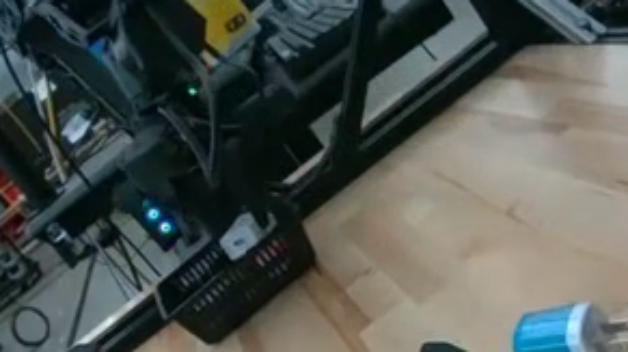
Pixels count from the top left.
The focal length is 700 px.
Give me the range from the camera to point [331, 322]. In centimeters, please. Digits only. 52.7
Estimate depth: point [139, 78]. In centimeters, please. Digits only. 56.7
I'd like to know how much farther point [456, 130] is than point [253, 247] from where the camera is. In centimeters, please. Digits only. 9.7
